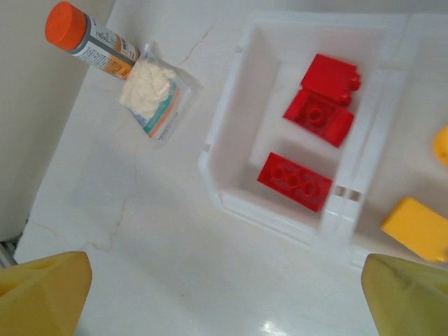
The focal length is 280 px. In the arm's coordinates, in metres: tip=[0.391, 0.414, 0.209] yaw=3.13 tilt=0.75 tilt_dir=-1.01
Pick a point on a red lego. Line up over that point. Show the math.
Red lego: at (290, 178)
Where the gripper would land: (307, 232)
Gap right in the image ≈ -0.018 m
Gap up in the image ≈ 0.046 m
Image right, in the arm's axes = (cos(yaw), sin(yaw)) = (cos(3.13), sin(3.13)) = (-1.000, 0.012)
Image up, in the arm's axes = (-sin(yaw), cos(yaw)) = (-0.012, -1.000)
Move = gap right × image right + gap up × image up = -0.018 × (-1.000, 0.012) + 0.046 × (-0.012, -1.000) = (0.017, -0.046) m
Goal = tip + move = (0.391, 0.414) + (0.017, -0.046) = (0.408, 0.368) m
Distance to move = √(0.017² + (-0.046)²) = 0.049 m
Lined up before moving (within 0.02 m)? 0.049 ≥ 0.02, so no
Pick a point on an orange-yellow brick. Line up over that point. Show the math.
Orange-yellow brick: at (421, 229)
Where the gripper would land: (307, 232)
Gap right in the image ≈ 0.079 m
Gap up in the image ≈ 0.004 m
Image right, in the arm's axes = (cos(yaw), sin(yaw)) = (cos(3.13), sin(3.13)) = (-1.000, 0.012)
Image up, in the arm's axes = (-sin(yaw), cos(yaw)) = (-0.012, -1.000)
Move = gap right × image right + gap up × image up = 0.079 × (-1.000, 0.012) + 0.004 × (-0.012, -1.000) = (-0.079, -0.003) m
Goal = tip + move = (0.391, 0.414) + (-0.079, -0.003) = (0.312, 0.411) m
Distance to move = √((-0.079)² + (-0.003)²) = 0.079 m
Lined up before moving (within 0.02 m)? 0.079 ≥ 0.02, so no
